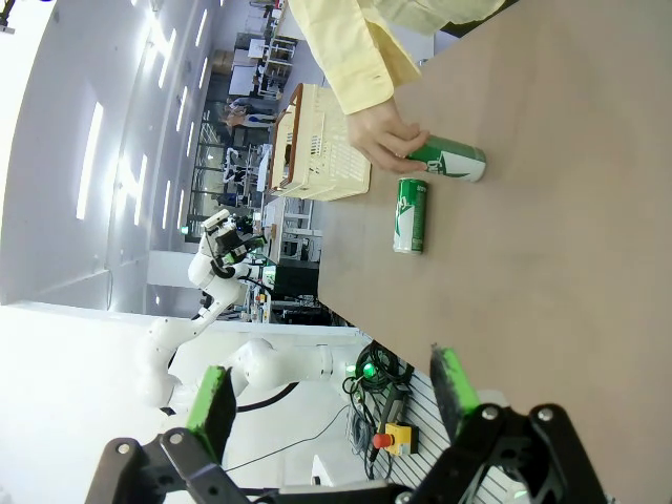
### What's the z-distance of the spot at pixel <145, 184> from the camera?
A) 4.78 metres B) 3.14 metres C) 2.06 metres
A)

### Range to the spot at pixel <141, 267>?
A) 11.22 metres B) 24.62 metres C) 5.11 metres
C)

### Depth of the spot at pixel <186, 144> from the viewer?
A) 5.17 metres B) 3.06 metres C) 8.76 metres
A)

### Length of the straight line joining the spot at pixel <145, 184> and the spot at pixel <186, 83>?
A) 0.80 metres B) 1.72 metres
B)

